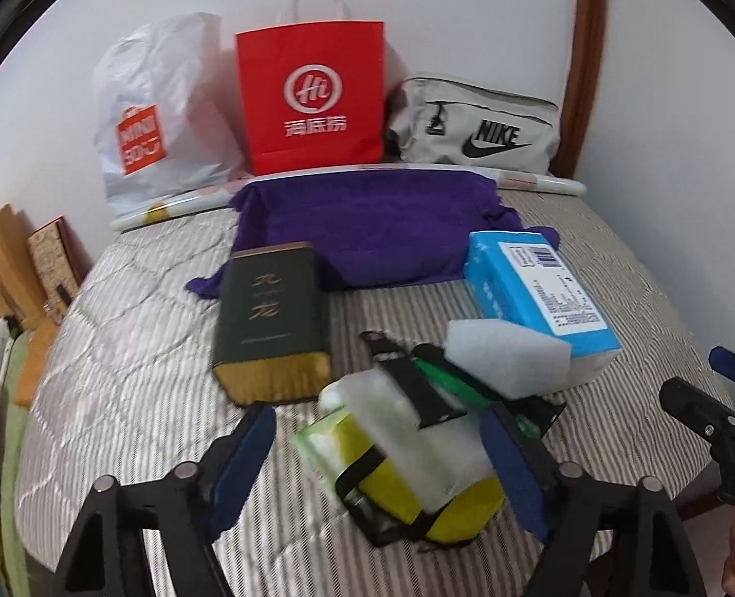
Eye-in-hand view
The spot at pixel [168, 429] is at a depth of 8.0 inches.
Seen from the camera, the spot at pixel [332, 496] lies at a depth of 7.0 inches.
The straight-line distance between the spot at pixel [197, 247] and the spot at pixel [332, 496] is 13.7 inches.
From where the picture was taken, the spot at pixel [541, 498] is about 2.2 inches away.
